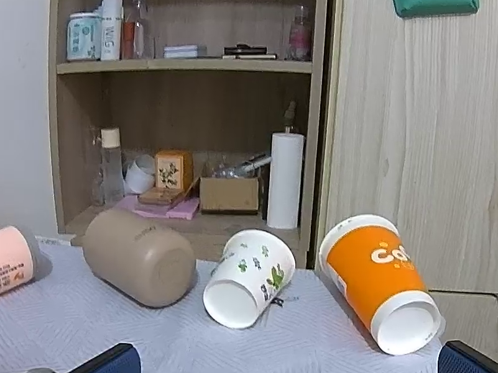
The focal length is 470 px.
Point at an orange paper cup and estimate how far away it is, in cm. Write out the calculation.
Position in the image: (363, 256)
Opposite edges: (351, 307), (411, 262)
Size in the image = √((411 − 351)² + (307 − 262)²) = 75 px
True size ≈ 6.8 cm
Depth = focal length × true size / size in the image = 470 × 6.8 / 75 = 42.6 cm
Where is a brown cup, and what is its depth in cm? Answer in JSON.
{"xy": [138, 256], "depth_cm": 40.0}
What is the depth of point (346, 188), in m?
0.725
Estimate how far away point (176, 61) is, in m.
0.719
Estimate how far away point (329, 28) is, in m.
0.702
